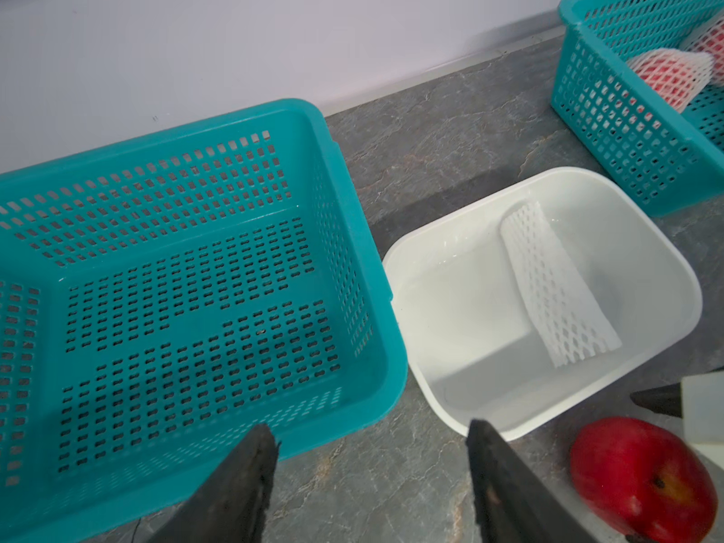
Depth to the spot at pixel (384, 226), please. Answer in inches. Answer in JSON. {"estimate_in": 13.7}
Roughly how much farther back than the spot at pixel (223, 349) is the spot at pixel (517, 87) in inches? Answer in JSON. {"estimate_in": 4.9}
Measure the straight-line distance from the white tub at pixel (398, 264) to the spot at pixel (223, 349). Answer in inches. Answer in JSON. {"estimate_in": 7.3}
